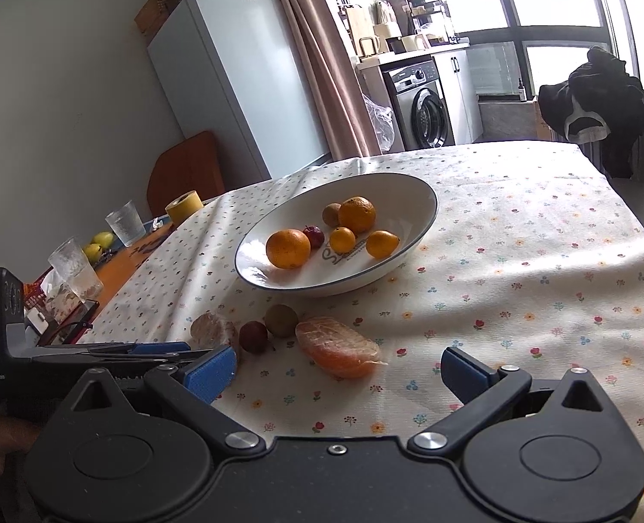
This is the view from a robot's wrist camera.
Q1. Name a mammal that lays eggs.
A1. The platypus is a mammal that lays eggs.

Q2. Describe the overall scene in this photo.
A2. A table with a flower-patterned white cloth fills the middle of a home interior, with black gripper parts in the foreground. A white oval bowl of fruit sits on the cloth, and a few more items lie in front of it. Behind the table are a curtain, a washing machine under a counter and bright windows.

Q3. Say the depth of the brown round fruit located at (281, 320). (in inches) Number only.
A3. 9.9

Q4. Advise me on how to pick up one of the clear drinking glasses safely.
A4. Grip its sides gently and keep it steady.

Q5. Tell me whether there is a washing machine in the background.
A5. Yes, a front-loading washing machine stands under the counter.

